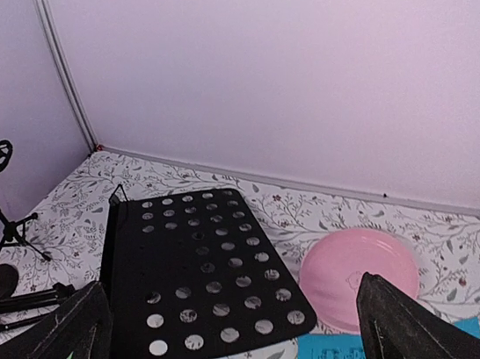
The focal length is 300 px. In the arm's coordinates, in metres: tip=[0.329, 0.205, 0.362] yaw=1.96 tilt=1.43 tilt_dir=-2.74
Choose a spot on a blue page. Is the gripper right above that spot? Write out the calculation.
Blue page: at (314, 346)
Going straight down, the gripper lands: below the image
Offset right in the image: about 0.062 m
Offset up in the image: about 0.087 m
Image right, in the arm's axes = (cos(yaw), sin(yaw)) = (cos(1.96), sin(1.96)) = (-0.379, 0.925)
Image up, in the arm's axes = (-sin(yaw), cos(yaw)) = (-0.925, -0.379)
Move = offset right * image right + offset up * image up = 0.062 * (-0.379, 0.925) + 0.087 * (-0.925, -0.379) = (-0.104, 0.024) m
Goal = tip + move = (0.329, 0.205) + (-0.104, 0.024) = (0.225, 0.229) m
Distance to move = sqrt((-0.104)^2 + 0.024^2) = 0.107 m
Lined up (within 0.02 m)? 0.107 >= 0.02, so no
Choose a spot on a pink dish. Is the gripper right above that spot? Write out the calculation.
Pink dish: at (336, 264)
Going straight down, the gripper lands: below the image
Offset right in the image: about 0.123 m
Offset up in the image: about 0.221 m
Image right, in the arm's axes = (cos(yaw), sin(yaw)) = (cos(1.96), sin(1.96)) = (-0.379, 0.925)
Image up, in the arm's axes = (-sin(yaw), cos(yaw)) = (-0.925, -0.379)
Move = offset right * image right + offset up * image up = 0.123 * (-0.379, 0.925) + 0.221 * (-0.925, -0.379) = (-0.251, 0.030) m
Goal = tip + move = (0.329, 0.205) + (-0.251, 0.030) = (0.078, 0.235) m
Distance to move = sqrt((-0.251)^2 + 0.030^2) = 0.253 m
Lined up (within 0.02 m)? 0.253 >= 0.02, so no
